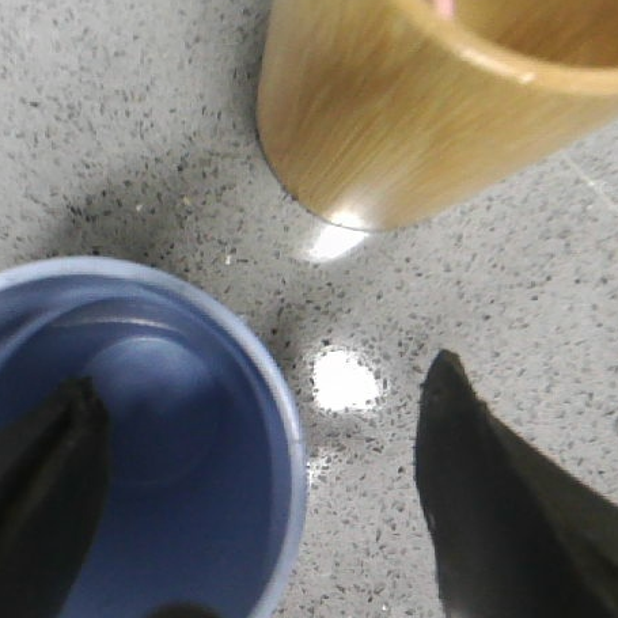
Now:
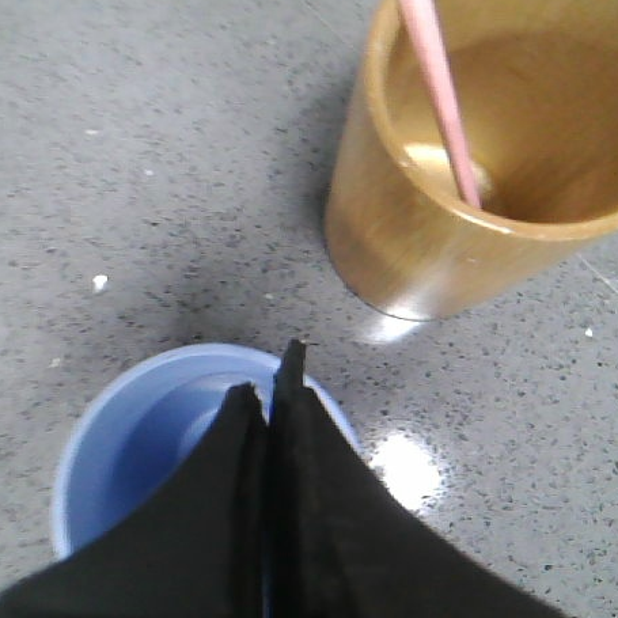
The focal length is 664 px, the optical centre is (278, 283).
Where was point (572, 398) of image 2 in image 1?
[544, 321]
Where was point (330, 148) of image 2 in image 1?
[264, 11]
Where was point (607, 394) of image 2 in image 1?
[584, 316]
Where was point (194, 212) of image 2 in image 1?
[89, 90]
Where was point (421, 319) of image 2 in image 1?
[373, 230]
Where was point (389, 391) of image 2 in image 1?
[332, 317]
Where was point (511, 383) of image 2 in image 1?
[475, 305]
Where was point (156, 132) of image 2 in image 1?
out of view
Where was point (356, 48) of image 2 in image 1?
out of view
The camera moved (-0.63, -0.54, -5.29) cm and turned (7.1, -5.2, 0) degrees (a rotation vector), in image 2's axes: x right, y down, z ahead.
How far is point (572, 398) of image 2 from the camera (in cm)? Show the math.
Same point in image 1: (544, 321)
Lens distortion: small
With the camera's turn undone = (544, 321) rotated by (-7.1, 5.2, 0) degrees = (622, 408)
Parallax in x = 622 - 572 = 50 px
Pixels from centre = 622 - 278 = 344 px
Depth = (focal length * move right - pixels from centre * move ahead) / parallax = (664 * (-0.63) - 344 * (-5.29)) / 50 = (-418.32 - (-1819.76)) / 50 = 1401.44 / 50 = 28.0 cm
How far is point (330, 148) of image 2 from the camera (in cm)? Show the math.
Same point in image 1: (264, 11)
Lens distortion: small
With the camera's turn undone = (264, 11) rotated by (-7.1, 5.2, 0) degrees = (324, 102)
Parallax in y = 102 - 148 = -46 px
Pixels from centre = 102 - 283 = -181 px
Depth = (focal length * move down - pixels from centre * move ahead) / parallax = (664 * (-0.54) - (-181) * (-5.29)) / (-46) = (-358.56 - 957.49) / (-46) = -1316.05 / (-46) = 28.6 cm
